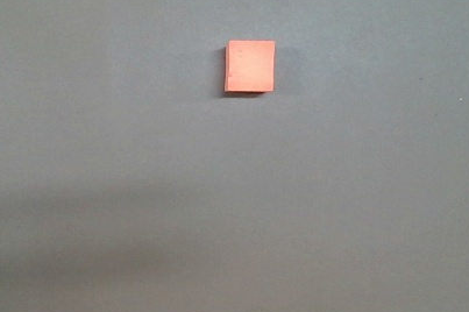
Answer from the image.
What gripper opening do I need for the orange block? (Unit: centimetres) 6.6
